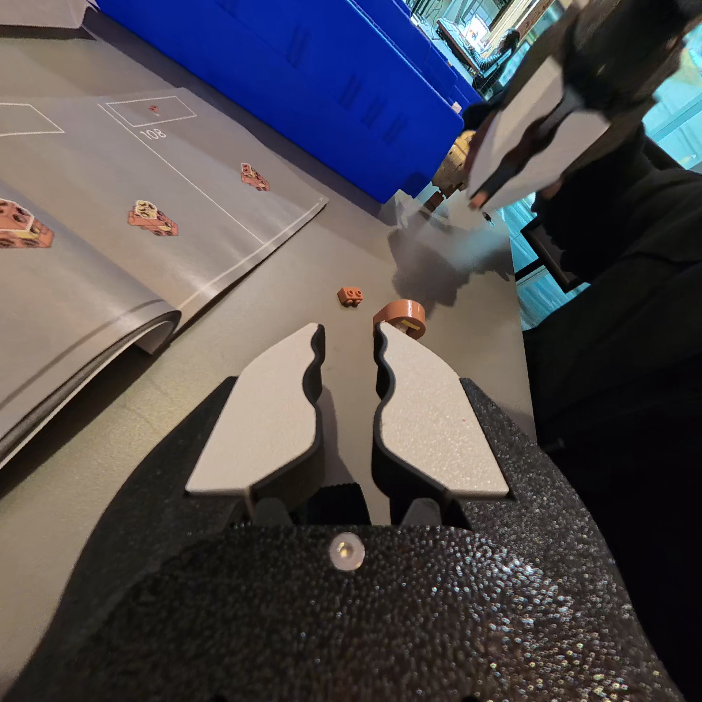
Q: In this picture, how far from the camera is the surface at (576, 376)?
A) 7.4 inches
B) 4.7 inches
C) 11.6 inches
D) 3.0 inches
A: C
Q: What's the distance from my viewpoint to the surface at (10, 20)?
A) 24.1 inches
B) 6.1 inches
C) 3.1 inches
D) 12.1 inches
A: B
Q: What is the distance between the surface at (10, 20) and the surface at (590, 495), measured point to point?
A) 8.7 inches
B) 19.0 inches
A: B
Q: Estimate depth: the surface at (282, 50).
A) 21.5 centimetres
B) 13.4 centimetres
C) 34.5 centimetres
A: A
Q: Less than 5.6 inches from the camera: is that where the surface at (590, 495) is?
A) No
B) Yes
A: A
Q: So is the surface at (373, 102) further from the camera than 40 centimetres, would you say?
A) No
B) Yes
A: A
